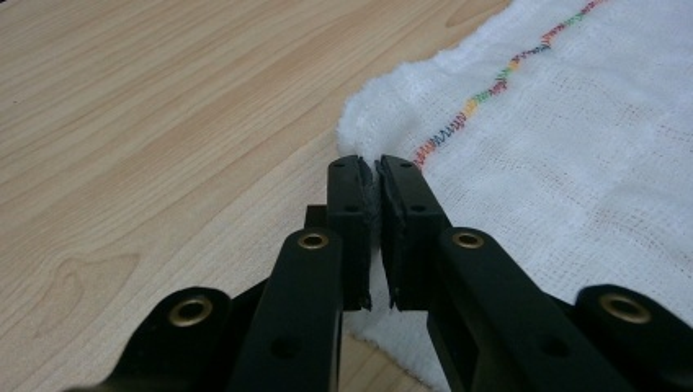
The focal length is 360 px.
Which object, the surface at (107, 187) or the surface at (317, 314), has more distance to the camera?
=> the surface at (107, 187)
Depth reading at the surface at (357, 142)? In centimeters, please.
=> 13.0 cm
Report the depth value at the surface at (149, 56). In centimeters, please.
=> 17.3 cm
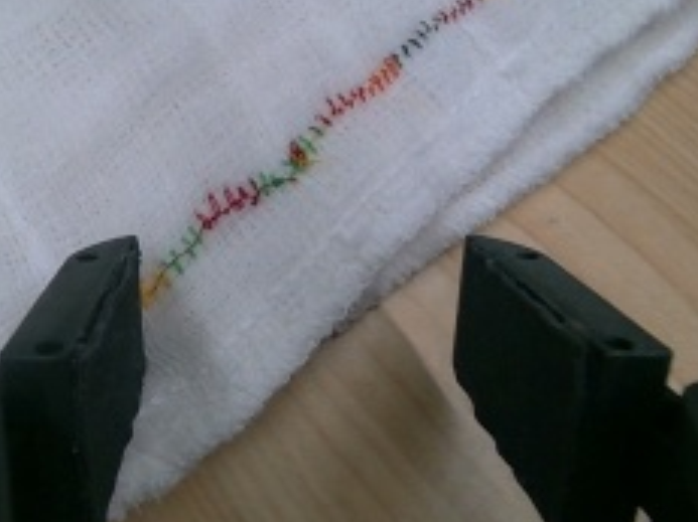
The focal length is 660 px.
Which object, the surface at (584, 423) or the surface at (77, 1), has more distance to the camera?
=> the surface at (77, 1)
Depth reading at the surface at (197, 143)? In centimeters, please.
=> 11.8 cm
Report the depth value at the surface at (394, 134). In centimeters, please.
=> 13.1 cm
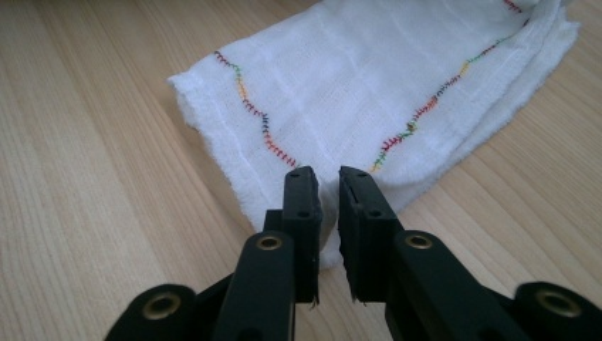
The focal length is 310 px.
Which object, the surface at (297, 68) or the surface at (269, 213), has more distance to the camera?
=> the surface at (297, 68)
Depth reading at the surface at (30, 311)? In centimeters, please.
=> 11.5 cm
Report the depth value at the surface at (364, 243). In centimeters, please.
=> 7.5 cm
